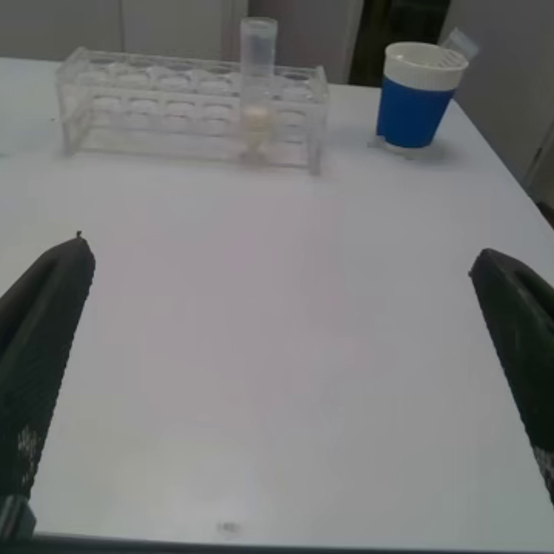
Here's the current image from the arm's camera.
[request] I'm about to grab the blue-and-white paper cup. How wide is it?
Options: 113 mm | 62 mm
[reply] 62 mm
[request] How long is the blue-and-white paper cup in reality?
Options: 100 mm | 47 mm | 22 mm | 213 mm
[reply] 100 mm
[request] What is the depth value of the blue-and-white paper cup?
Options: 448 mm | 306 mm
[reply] 448 mm
